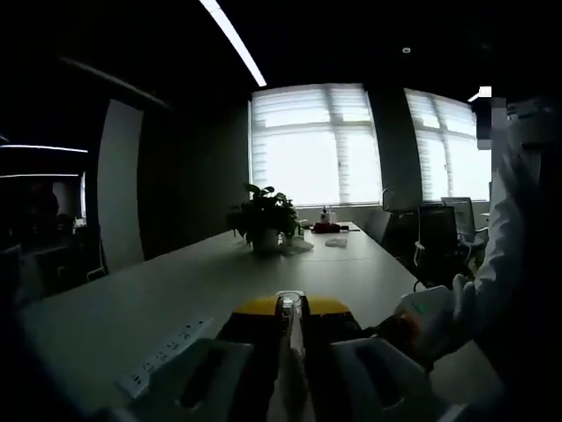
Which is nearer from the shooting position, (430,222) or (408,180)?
(430,222)

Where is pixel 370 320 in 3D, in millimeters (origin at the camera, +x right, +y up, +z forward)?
(198, -244, 323)

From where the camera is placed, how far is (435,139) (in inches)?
74.05

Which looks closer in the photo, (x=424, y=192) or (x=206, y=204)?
(x=424, y=192)

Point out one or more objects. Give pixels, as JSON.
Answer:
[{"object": "power strip", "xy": [167, 353]}]

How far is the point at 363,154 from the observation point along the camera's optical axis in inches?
86.32

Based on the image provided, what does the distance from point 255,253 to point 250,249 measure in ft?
0.339

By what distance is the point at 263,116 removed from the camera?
96.06 inches

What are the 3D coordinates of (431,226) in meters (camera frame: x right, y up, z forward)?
(1.377, -0.142, 1.281)

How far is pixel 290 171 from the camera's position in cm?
241.4

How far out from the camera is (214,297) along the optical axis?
48.2 cm

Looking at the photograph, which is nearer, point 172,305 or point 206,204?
point 172,305

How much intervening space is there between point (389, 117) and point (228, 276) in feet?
8.760

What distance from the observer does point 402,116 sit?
6.454 feet

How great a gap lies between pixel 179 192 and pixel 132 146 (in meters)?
1.106

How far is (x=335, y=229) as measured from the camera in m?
1.376

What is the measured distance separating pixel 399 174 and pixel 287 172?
1516 millimetres

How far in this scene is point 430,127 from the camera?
6.167 feet
